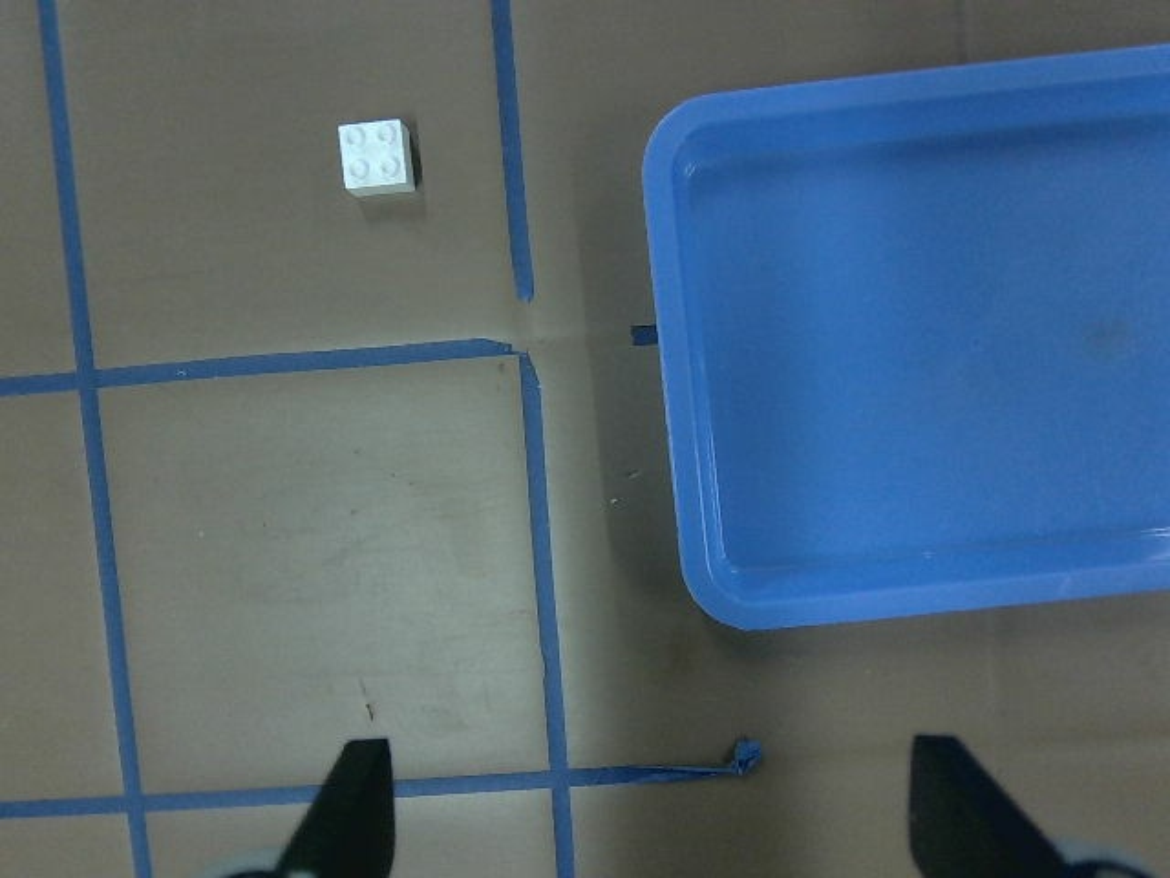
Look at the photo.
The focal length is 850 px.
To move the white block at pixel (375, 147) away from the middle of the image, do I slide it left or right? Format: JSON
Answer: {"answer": "left"}
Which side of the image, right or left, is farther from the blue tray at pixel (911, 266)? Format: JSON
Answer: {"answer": "left"}
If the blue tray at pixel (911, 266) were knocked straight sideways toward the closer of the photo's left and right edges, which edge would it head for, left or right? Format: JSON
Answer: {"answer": "right"}
